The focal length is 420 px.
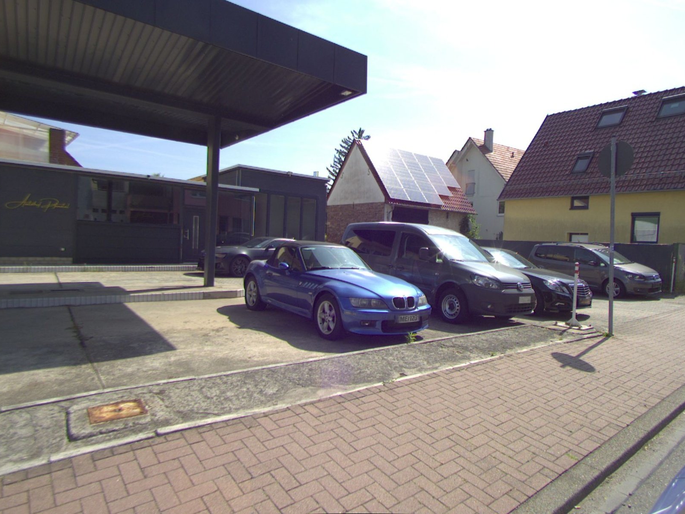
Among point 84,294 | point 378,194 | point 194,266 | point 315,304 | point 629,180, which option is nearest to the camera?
point 315,304

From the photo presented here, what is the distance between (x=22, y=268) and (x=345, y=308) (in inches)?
450

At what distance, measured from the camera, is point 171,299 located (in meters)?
8.49

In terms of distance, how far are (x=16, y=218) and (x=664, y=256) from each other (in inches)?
814

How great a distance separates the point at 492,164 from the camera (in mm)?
34765

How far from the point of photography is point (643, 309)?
10060 millimetres

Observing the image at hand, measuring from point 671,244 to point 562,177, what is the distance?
6826 millimetres

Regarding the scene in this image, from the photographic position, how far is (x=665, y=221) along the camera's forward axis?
54.7 feet

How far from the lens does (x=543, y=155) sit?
75.5 feet

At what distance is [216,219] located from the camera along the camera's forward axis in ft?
59.8

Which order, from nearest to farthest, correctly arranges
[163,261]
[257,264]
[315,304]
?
[315,304] → [257,264] → [163,261]

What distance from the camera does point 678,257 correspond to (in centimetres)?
1373

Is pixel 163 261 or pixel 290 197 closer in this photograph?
pixel 163 261

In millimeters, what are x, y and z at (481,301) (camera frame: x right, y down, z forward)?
(2180, 664, 6560)

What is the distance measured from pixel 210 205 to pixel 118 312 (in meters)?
12.3

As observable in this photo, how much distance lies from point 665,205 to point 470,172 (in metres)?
21.9

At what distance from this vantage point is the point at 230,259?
7.57m

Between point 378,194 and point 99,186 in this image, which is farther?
point 378,194

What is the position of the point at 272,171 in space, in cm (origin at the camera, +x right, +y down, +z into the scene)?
(-309, -364, 1883)

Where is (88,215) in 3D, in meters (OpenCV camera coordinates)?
(-9.69, -1.54, 16.63)

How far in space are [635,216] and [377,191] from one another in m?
12.9

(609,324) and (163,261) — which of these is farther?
(163,261)

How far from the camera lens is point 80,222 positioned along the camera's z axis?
13667 mm
